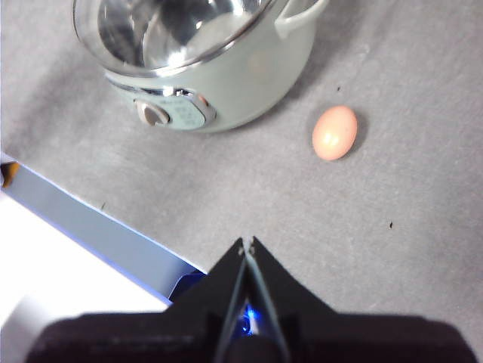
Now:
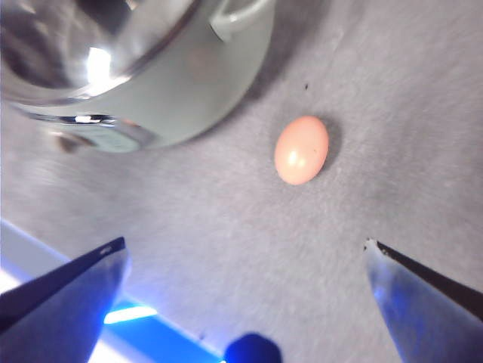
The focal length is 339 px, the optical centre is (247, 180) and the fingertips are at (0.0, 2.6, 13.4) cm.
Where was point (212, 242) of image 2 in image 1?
[255, 210]
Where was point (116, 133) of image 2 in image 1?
[191, 106]
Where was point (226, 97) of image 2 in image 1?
[276, 88]
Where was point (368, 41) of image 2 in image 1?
[390, 55]
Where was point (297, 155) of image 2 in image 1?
[331, 135]
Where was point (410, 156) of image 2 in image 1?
[424, 141]
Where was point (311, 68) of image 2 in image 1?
[342, 75]
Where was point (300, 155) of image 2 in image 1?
[333, 134]
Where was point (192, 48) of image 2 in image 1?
[258, 42]
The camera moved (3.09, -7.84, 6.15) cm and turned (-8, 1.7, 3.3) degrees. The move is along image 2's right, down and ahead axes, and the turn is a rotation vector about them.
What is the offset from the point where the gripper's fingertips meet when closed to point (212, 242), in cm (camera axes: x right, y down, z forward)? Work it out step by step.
Same point in image 1: (255, 210)
Lens distortion: small
With the camera's turn undone = (255, 210) rotated by (8, -1.7, -3.3) degrees = (245, 162)
Shift in y = 162 - 242 = -80 px
Pixels from centre = 162 - 180 = -18 px
Depth = (focal length · move down - pixels from centre · move ahead) / shift = (339 · (-7.84) - (-18) · 6.15) / (-80) = (-2657.76 - (-110.7)) / (-80) = -2547.06 / (-80) = 31.8 cm
Right of the camera = (x - centre x) · depth / focal length = (212 - 247) · 31.8 / 339 = -3.3 cm
Down from the camera = (y - centre y) · depth / focal length = (242 - 180) · 31.8 / 339 = 5.8 cm
Offset = (right, down, depth) - fingertips = (-3.3, 5.8, 31.8) - (0.0, 2.6, 13.4) = (-3.3, 3.2, 18.4) cm
Between the fingers? no
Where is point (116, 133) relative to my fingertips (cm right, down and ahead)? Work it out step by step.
Same point in image 1: (191, 106)
Lens distortion: small
With the camera's turn undone = (191, 106) rotated by (8, -1.7, -3.3) degrees = (172, 58)
Shift in y = 58 - 133 = -75 px
Pixels from centre = 58 - 180 = -122 px
Depth = (focal length · move down - pixels from centre · move ahead) / shift = (339 · (-7.84) - (-122) · 6.15) / (-75) = (-2657.76 - (-750.3)) / (-75) = -1907.46 / (-75) = 25.4 cm
Right of the camera = (x - centre x) · depth / focal length = (116 - 247) · 25.4 / 339 = -9.8 cm
Down from the camera = (y - centre y) · depth / focal length = (133 - 180) · 25.4 / 339 = -3.5 cm
Offset = (right, down, depth) - fingertips = (-9.8, -3.5, 25.4) - (0.0, 2.6, 13.4) = (-9.8, -6.1, 12.0) cm
Between the fingers? no
